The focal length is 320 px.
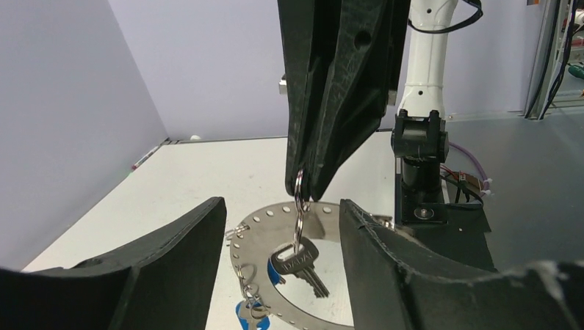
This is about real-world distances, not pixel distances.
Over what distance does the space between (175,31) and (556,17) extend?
0.875 meters

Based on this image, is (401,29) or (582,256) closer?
(401,29)

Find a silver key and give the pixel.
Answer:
[297,258]

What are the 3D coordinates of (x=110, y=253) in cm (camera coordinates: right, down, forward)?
(-4.7, 2.3, 8.2)

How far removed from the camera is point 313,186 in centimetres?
15.9

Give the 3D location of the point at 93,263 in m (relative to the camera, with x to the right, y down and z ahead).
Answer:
(-0.046, 0.023, 0.073)

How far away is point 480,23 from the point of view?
2.202 ft

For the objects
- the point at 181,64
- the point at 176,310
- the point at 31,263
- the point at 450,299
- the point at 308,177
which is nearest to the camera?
the point at 450,299

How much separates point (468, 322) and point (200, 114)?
1.028 meters

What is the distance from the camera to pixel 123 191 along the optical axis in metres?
0.814

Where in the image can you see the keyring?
[261, 226]

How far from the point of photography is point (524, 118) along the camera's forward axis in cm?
72.0

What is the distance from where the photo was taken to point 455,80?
746 mm

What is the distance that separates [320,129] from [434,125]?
382 mm

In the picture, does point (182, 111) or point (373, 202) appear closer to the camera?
point (373, 202)

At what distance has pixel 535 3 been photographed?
630 mm

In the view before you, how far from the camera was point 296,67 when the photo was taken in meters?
0.164

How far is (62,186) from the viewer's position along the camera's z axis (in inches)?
29.53

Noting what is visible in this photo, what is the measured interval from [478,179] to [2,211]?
931 mm
